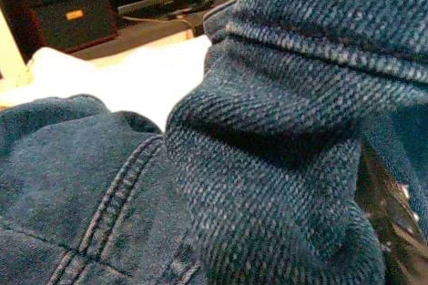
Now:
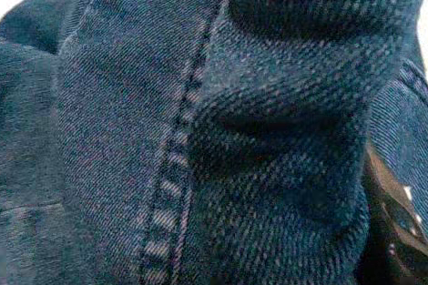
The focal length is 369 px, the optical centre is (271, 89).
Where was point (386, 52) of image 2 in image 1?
moved
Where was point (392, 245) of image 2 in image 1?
on the gripper
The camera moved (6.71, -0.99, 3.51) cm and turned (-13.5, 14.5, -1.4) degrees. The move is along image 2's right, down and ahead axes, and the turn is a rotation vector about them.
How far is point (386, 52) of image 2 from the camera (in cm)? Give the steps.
Match in image 1: it moved, so can't triangulate
Estimated depth ≈ 5.6 cm
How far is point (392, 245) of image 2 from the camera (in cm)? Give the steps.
Match in image 1: it moves with the camera, so can't triangulate
Estimated depth ≈ 5.8 cm
